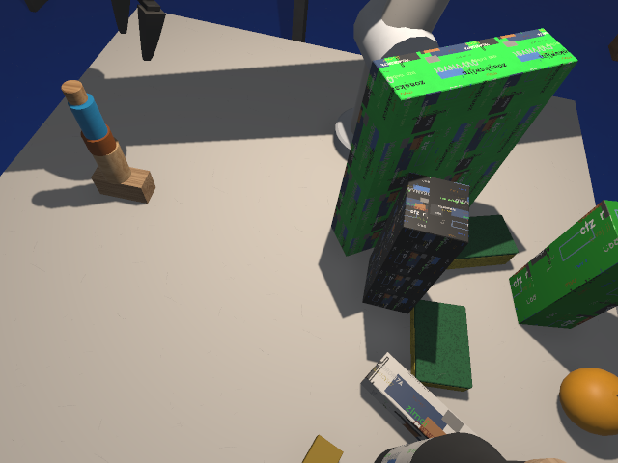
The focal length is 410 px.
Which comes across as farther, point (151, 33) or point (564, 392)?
point (564, 392)

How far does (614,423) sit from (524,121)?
1.206 ft

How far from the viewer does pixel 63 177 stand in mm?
654

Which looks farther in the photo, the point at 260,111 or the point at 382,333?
the point at 260,111

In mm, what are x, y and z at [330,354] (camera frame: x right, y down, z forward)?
(29, 165, 543)

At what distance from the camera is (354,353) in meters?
0.547

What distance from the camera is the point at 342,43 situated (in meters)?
2.143

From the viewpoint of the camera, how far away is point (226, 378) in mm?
516

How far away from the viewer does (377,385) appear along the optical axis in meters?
0.492

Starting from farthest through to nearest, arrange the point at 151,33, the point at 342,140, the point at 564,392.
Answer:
the point at 342,140
the point at 564,392
the point at 151,33

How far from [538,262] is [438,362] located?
19.6cm

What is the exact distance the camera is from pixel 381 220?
1.847 ft

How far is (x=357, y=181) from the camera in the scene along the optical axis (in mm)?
504

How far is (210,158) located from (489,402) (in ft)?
1.837

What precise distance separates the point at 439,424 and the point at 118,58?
854 mm

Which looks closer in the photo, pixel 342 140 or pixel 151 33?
pixel 151 33

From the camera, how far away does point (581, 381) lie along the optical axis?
0.495m

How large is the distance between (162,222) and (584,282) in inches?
22.43

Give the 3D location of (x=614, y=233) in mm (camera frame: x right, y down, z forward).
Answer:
(323, 3, 430)

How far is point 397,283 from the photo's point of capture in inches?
20.15

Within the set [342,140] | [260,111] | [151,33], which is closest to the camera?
[151,33]

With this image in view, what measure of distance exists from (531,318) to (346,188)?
319mm

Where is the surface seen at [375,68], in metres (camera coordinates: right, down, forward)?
(0.064, -0.158, 0.391)
